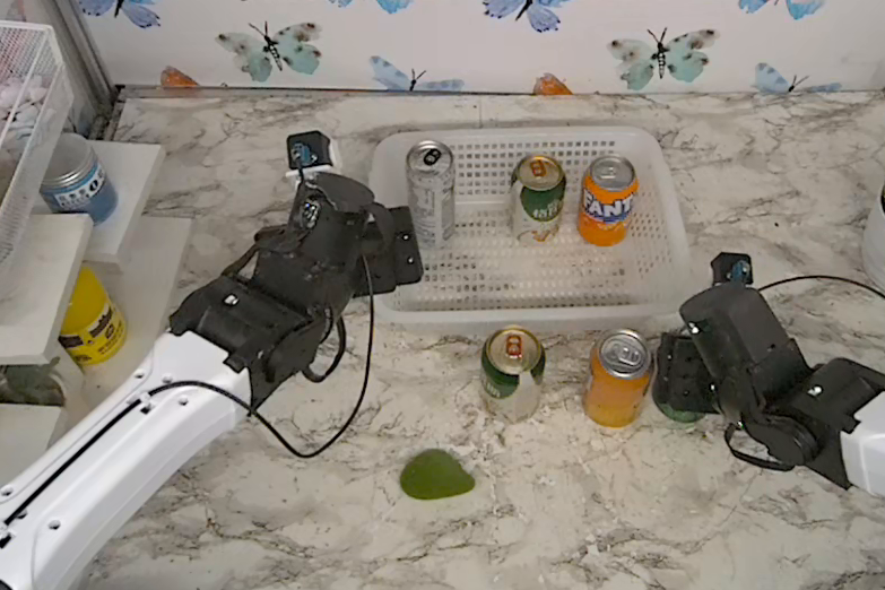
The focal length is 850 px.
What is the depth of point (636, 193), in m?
0.992
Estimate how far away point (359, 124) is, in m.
1.203
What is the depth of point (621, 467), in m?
0.890
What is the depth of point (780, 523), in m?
0.856
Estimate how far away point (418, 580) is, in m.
0.821
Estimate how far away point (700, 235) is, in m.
1.083
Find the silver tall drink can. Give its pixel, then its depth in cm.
(431, 164), 95.9 cm
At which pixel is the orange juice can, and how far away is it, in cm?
(621, 370), 84.4 cm
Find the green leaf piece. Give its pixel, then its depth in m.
(430, 474), 0.870 m
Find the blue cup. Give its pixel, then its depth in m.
(74, 178), 0.834 m
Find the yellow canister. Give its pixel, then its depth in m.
(94, 326), 0.889 m
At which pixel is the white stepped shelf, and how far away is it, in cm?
(76, 293), 77.4 cm
